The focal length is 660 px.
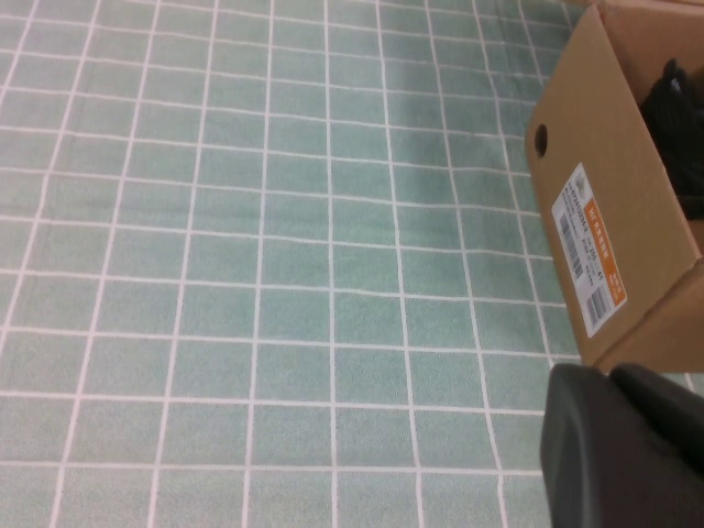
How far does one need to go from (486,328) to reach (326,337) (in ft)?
0.342

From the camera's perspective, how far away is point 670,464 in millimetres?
83

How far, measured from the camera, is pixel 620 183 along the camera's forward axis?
0.385 metres

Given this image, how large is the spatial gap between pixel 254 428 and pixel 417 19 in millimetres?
398

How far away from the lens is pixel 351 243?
17.65 inches

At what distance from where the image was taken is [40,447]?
34.9 centimetres

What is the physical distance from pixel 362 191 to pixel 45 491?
0.889 feet

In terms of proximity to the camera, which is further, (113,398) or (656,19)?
(656,19)

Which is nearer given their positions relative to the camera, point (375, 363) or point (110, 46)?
point (375, 363)

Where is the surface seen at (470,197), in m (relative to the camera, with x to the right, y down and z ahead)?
(0.089, -0.055, 0.486)

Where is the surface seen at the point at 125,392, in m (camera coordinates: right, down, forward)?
(-0.123, 0.066, 0.371)

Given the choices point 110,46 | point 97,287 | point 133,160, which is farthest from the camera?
point 110,46

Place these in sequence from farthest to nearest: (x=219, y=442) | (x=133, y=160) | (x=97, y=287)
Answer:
(x=133, y=160)
(x=97, y=287)
(x=219, y=442)

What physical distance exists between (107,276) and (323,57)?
0.259 m

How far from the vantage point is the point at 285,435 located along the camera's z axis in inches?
14.59

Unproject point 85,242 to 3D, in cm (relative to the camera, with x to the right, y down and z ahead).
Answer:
(-16.5, -1.9, 42.0)

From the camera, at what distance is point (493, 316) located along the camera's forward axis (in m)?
0.432

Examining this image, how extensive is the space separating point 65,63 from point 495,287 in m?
0.357

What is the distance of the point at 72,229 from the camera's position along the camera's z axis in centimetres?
42.4

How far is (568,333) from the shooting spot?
43.3 centimetres

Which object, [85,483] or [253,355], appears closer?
[85,483]

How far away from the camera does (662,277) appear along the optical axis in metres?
0.346

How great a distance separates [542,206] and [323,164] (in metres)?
0.161
